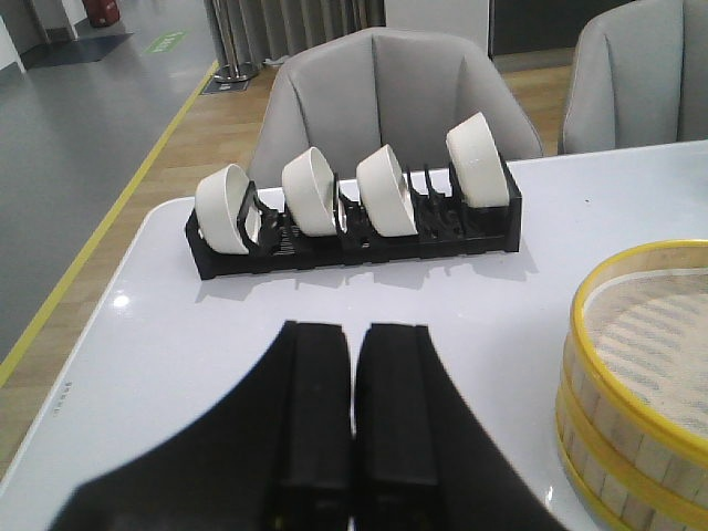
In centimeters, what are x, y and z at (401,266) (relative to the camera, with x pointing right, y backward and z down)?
(5.7, -66.7, 3.1)

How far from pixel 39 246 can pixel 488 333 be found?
224.4 centimetres

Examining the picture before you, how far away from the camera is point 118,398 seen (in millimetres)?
545

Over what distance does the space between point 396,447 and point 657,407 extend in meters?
0.358

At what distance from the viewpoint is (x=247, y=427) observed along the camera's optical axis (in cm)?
7.5

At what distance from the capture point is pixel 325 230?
65.9 cm

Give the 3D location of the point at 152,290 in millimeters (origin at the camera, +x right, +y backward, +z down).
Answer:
(-253, -680, 62)

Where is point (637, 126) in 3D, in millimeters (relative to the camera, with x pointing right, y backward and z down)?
(505, -976, -204)

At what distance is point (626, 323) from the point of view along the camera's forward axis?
1.395ft

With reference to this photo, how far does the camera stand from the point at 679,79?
972mm

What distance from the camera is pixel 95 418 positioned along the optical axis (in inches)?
20.78

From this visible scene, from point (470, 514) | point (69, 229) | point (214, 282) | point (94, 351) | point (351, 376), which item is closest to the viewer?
point (470, 514)

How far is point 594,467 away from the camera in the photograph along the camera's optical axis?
0.385 metres

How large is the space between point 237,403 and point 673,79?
1105 millimetres

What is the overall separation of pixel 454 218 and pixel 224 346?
32.4cm

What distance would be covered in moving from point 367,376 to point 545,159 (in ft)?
2.663

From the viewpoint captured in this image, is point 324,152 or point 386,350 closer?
point 386,350

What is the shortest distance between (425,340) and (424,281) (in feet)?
1.761

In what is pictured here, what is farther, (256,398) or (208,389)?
(208,389)

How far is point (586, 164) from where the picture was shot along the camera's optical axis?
0.814 meters

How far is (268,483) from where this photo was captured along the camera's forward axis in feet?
0.207

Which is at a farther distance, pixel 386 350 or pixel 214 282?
pixel 214 282

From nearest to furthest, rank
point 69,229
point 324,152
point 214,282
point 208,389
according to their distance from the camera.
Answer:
1. point 208,389
2. point 214,282
3. point 324,152
4. point 69,229
